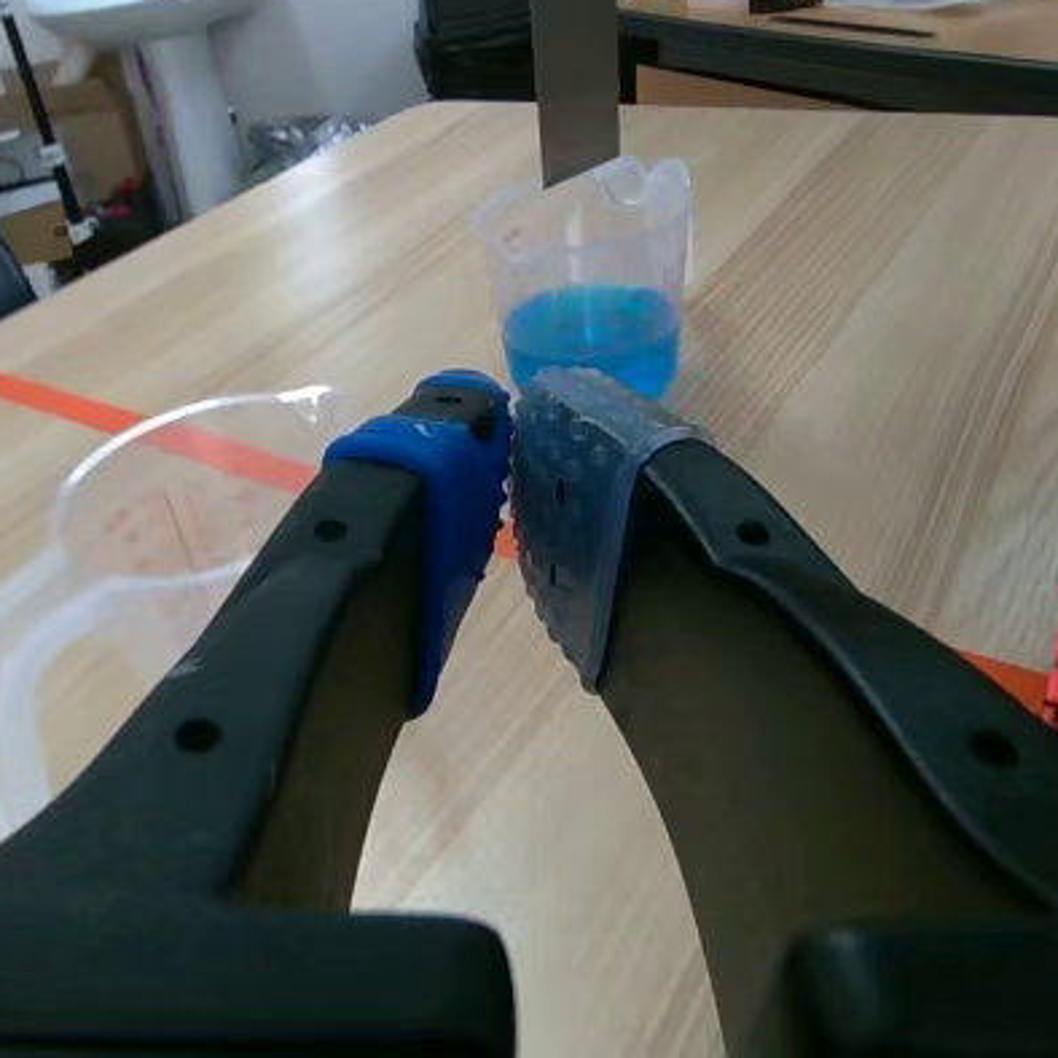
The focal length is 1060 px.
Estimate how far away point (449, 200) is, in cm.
74.4
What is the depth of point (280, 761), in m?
0.066
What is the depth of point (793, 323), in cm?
51.2
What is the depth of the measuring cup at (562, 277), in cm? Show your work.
Actual size ~ 8.2 cm
Opposite edges: (490, 277), (688, 277)
Size in the image = 688 - 490 = 198 px
Distance from the camera = focal length * actual size / size in the image = 1060 * 8.2 / 198 = 43.9 cm
